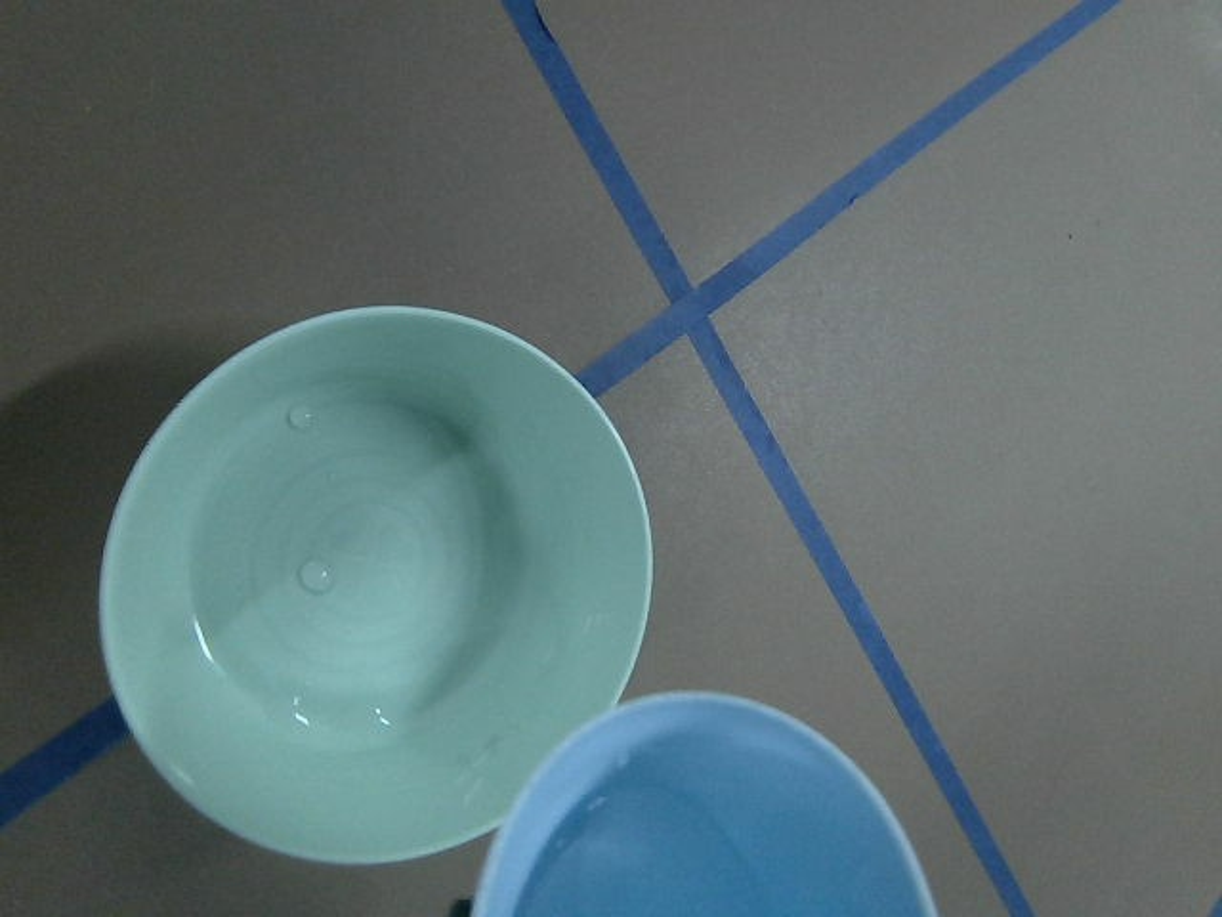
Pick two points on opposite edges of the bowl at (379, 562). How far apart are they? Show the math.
Real span: about 11.9 cm
Edges: (172, 784), (569, 374)
Apparent span = sqrt((569 - 172)^2 + (784 - 374)^2) = 571 px
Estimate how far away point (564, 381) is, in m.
0.21
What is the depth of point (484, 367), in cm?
21.4
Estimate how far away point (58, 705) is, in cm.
20.0
